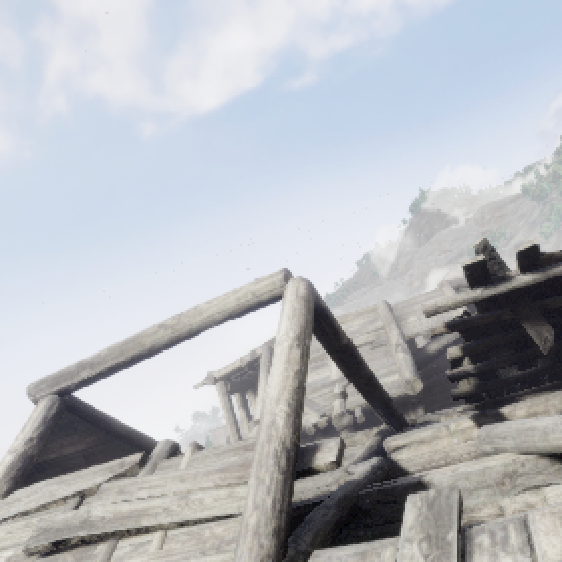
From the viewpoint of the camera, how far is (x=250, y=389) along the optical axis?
28689 mm

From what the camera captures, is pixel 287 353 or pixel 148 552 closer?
pixel 148 552

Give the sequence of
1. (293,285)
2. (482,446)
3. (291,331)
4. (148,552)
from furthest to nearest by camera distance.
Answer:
(293,285)
(291,331)
(482,446)
(148,552)

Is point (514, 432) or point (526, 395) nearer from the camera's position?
point (514, 432)

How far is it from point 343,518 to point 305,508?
66cm

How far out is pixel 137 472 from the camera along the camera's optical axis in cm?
795

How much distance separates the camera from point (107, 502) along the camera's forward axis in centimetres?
737

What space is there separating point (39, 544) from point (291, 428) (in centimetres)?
291

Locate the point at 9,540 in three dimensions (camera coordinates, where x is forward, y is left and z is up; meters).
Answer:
(7.84, 3.10, -3.06)

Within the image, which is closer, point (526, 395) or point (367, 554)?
point (367, 554)

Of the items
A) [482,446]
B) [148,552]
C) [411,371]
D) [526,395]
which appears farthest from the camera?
[411,371]

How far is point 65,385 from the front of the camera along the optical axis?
11.4 m

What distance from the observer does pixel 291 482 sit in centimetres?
634

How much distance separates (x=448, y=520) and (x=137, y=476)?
4.26 metres

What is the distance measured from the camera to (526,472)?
6.89 meters

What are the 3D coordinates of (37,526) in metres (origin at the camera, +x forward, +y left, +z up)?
(7.39, 2.63, -2.75)

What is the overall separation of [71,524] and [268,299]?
13.7ft

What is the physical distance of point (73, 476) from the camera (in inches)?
326

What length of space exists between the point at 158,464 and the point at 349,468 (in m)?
3.09

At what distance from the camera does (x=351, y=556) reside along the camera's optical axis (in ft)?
16.6

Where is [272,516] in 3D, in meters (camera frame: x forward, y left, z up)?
(5.83, 0.05, -2.18)

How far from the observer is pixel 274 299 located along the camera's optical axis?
32.6ft

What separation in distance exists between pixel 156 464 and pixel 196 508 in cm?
145
